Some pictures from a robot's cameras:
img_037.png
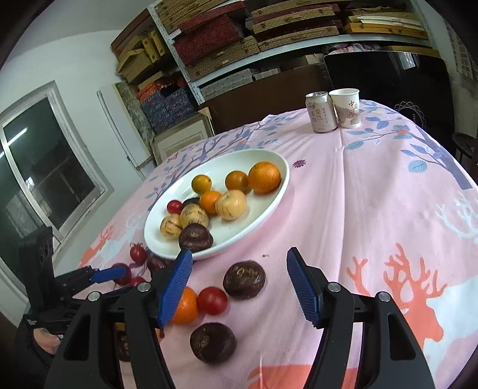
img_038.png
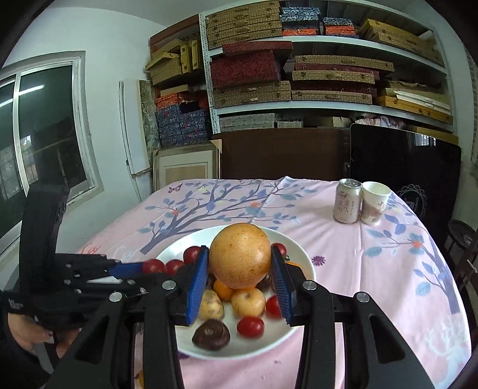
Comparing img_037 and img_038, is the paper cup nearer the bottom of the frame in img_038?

yes

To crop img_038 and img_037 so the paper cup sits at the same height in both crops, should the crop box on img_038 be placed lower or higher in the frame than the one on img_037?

lower

